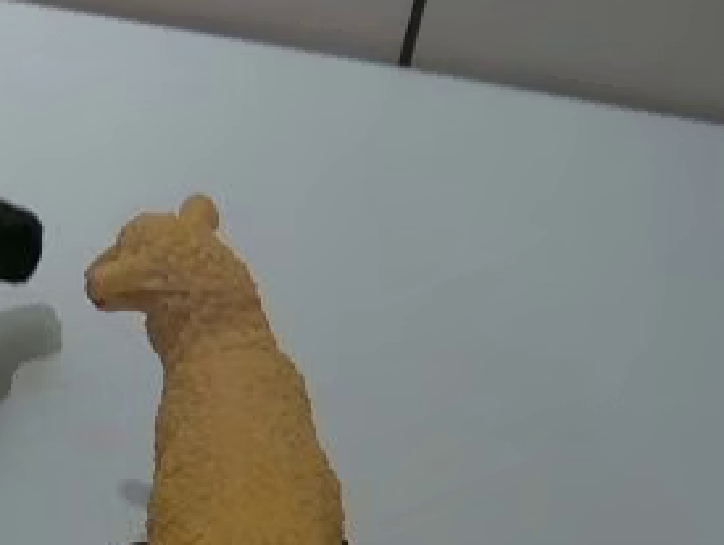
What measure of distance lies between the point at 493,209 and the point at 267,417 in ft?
0.673

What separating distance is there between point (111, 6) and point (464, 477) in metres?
0.254

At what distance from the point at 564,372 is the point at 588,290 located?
0.042m

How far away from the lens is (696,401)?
285 mm

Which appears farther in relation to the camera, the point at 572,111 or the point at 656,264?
the point at 572,111

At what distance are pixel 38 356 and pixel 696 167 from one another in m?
0.260

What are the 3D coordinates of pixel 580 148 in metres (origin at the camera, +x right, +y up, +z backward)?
(0.077, 0.044, -0.391)

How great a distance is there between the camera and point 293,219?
0.318 meters

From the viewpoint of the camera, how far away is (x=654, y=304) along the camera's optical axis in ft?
1.045

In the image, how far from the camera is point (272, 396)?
159mm

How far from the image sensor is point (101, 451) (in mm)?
224

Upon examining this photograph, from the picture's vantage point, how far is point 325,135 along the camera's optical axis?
1.189 ft

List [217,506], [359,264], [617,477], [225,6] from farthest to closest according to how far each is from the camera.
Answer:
[225,6] > [359,264] > [617,477] > [217,506]

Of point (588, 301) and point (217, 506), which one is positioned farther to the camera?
point (588, 301)

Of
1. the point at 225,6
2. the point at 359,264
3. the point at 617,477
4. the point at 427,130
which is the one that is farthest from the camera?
the point at 225,6

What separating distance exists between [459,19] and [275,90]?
84 mm

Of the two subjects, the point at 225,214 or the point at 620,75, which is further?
the point at 620,75

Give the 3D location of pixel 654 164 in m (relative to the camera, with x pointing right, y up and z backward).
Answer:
(0.104, 0.038, -0.395)

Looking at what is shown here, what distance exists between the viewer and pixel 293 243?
308 mm

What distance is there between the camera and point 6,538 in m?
0.200

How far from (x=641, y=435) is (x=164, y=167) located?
16.0cm

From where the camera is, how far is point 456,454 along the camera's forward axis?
0.817 ft

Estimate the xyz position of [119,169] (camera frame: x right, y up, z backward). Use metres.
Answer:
(-0.075, 0.032, -0.316)
